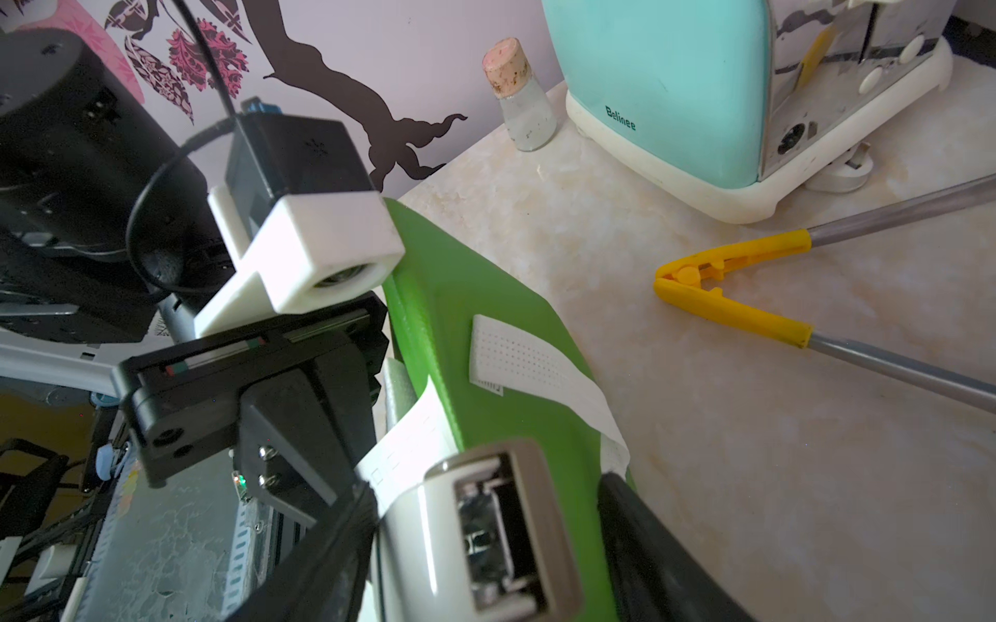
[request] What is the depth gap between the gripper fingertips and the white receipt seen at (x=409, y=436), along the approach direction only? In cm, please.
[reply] 0.7 cm
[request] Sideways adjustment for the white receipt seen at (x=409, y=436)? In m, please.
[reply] 0.021 m to the left
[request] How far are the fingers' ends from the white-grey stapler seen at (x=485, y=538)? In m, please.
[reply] 0.036 m
